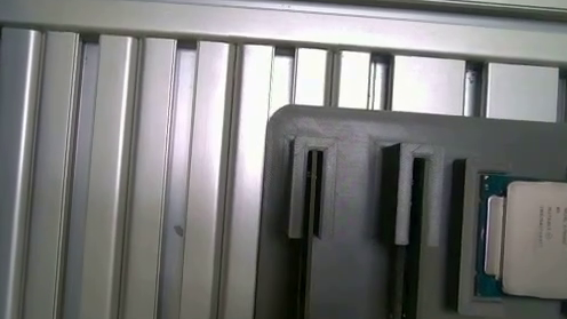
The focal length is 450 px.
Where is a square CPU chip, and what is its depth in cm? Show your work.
Position in the image: (548, 233)
Edge pixels: (545, 297), (551, 182)
Apparent span = sqrt((551 - 545)^2 + (297 - 182)^2) = 115 px
Actual span ≈ 4.1 cm
Distance from the camera = focal length * actual span / apparent span = 450 * 4.1 / 115 = 16.0 cm
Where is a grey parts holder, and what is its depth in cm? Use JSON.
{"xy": [393, 304], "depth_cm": 16.9}
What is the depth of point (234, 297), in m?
0.180
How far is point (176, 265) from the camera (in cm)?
18.3
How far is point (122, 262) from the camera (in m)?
0.183
